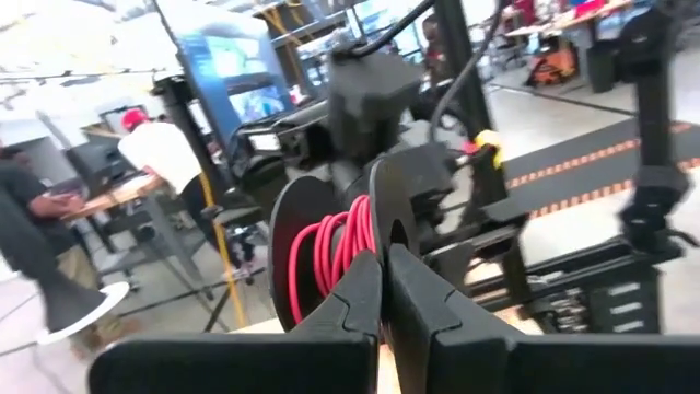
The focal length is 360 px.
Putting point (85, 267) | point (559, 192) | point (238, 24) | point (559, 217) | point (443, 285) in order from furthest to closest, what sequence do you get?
point (559, 192)
point (559, 217)
point (85, 267)
point (238, 24)
point (443, 285)

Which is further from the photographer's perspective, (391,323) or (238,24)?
(238,24)

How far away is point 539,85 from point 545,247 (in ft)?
12.19

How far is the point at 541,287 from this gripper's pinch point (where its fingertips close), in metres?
0.64

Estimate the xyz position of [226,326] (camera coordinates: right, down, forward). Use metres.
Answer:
(-0.895, 0.897, 2.505)

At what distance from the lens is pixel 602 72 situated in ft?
12.42

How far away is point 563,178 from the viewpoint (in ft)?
8.66

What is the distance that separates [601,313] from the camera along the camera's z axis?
2.111 ft

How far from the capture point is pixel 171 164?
92.11 inches

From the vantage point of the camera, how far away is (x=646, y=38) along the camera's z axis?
1.679ft

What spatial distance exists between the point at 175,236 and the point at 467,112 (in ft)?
9.12

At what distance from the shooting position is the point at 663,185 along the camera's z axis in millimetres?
580

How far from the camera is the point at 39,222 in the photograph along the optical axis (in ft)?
5.37

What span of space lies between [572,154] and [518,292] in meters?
2.74

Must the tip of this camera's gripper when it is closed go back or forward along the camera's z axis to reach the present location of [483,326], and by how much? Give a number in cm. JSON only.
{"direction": "back", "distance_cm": 5.0}

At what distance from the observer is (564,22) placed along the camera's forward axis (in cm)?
391.6

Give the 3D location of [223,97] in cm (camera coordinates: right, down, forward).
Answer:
(-33.7, -26.7, 92.0)

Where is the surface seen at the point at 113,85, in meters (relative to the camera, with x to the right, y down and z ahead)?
(-2.594, -1.237, 3.793)

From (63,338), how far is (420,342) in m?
2.16

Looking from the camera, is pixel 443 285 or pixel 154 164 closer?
pixel 443 285

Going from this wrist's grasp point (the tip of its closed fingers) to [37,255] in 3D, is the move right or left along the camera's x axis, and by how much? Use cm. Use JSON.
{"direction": "left", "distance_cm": 145.0}

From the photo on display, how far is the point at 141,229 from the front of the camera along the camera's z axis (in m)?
3.30

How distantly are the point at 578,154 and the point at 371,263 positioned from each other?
3.32 metres

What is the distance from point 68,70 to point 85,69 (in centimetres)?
16.4

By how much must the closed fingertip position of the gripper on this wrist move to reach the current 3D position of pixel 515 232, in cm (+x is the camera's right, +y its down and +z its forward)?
(11.5, 0.6, 16.1)

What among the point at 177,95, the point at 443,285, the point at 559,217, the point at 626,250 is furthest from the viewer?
the point at 559,217

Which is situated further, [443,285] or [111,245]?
[111,245]
